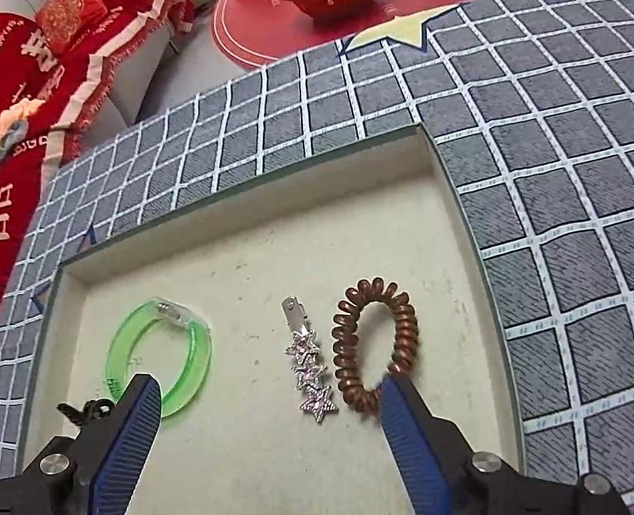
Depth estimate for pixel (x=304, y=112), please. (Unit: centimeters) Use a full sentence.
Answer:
The z-distance from the camera to pixel (x=304, y=112) is 31.1 cm.
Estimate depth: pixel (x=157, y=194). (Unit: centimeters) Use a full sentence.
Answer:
The depth of pixel (x=157, y=194) is 33.5 cm.
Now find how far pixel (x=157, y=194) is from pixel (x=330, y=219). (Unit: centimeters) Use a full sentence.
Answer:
A straight line from pixel (x=330, y=219) to pixel (x=157, y=194) would be 17.5 cm long.
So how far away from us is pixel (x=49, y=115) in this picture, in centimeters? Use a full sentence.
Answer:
Pixel (x=49, y=115) appears at a camera distance of 105.8 cm.
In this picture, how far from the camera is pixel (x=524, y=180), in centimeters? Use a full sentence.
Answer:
In camera coordinates, pixel (x=524, y=180) has a depth of 20.5 cm.
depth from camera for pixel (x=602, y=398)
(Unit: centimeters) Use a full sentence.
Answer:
The range from the camera to pixel (x=602, y=398) is 13.7 cm.
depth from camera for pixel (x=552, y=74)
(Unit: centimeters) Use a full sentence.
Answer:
The z-distance from the camera to pixel (x=552, y=74) is 23.5 cm.
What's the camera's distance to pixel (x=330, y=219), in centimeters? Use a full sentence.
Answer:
Pixel (x=330, y=219) is at a depth of 24.1 cm.
